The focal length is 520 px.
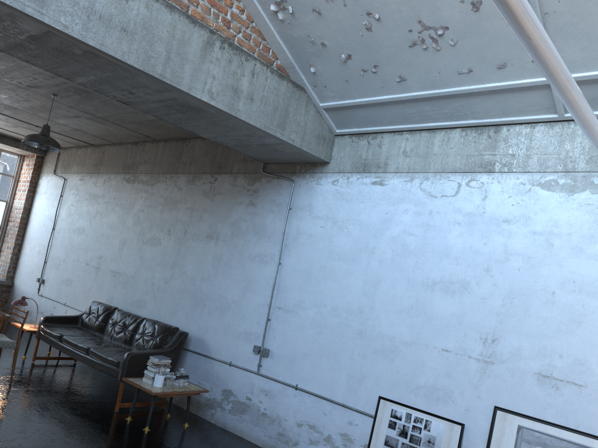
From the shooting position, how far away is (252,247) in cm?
680

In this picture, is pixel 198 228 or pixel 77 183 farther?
pixel 77 183

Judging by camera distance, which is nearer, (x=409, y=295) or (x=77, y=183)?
(x=409, y=295)

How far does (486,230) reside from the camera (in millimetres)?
4833

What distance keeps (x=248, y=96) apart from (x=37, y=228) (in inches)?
316

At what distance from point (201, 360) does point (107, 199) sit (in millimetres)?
4078

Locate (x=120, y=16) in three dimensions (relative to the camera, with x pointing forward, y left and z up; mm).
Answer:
(4115, 1418, 1654)

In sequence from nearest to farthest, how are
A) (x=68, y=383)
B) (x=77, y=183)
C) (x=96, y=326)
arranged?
(x=68, y=383)
(x=96, y=326)
(x=77, y=183)

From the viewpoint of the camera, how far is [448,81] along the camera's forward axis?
15.9 ft

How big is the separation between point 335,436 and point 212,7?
14.7 feet

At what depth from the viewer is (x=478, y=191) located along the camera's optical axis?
4963 mm

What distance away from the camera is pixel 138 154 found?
914 centimetres

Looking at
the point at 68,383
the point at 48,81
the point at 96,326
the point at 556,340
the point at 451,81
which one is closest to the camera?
the point at 556,340

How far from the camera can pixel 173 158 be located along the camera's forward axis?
8403mm

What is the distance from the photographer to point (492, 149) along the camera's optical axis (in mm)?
4960

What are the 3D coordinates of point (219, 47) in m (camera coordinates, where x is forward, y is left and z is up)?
(4.87, 0.75, 1.66)

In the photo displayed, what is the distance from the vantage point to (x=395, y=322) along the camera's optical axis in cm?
524

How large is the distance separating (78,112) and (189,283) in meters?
3.20

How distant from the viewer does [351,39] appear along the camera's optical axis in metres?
4.95

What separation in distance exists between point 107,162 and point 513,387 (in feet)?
26.5

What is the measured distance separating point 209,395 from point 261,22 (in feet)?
15.1

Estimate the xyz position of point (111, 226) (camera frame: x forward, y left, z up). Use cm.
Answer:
(921, 333, -4)

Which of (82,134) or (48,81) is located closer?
(48,81)
